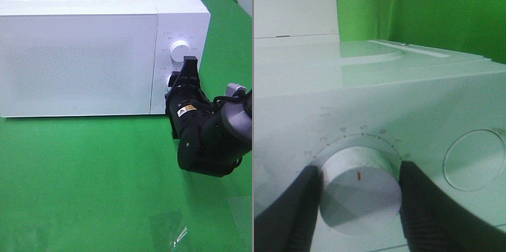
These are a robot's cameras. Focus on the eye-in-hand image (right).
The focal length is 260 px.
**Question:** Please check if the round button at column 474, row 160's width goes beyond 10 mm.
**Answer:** yes

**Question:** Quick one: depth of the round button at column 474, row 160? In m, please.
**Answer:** ~0.130 m

